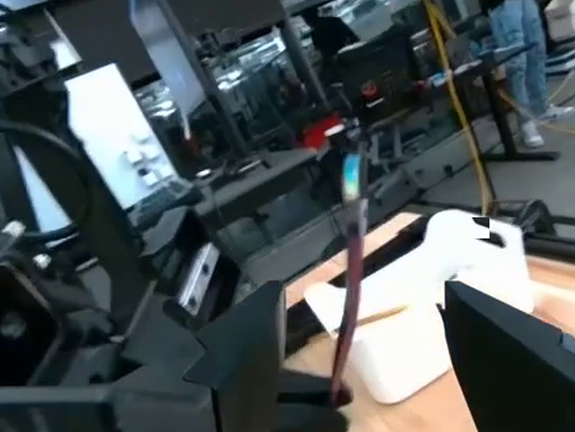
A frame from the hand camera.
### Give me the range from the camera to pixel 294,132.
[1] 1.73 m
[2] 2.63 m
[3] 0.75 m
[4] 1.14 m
[2] 2.63 m

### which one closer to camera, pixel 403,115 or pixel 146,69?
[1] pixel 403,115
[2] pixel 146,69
[1] pixel 403,115

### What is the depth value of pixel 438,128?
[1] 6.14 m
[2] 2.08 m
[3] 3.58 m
[3] 3.58 m

